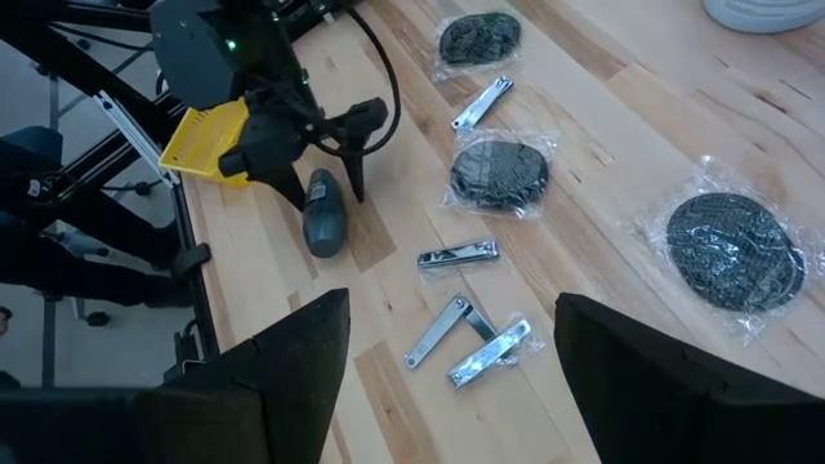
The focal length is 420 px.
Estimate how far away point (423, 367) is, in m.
0.372
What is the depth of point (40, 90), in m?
2.614
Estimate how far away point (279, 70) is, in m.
0.374
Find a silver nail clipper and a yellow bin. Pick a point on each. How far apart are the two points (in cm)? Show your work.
Silver nail clipper: at (471, 115), depth ≈ 44.8 cm
Yellow bin: at (208, 133), depth ≈ 59.1 cm
Difference in the image plane ≈ 35.5 cm
Depth difference = 59.1 - 44.8 = 14.3 cm
Straight-line distance = √(difference in the image plane² + depth difference²) = √(35.5² + 14.3²) = 38.3 cm
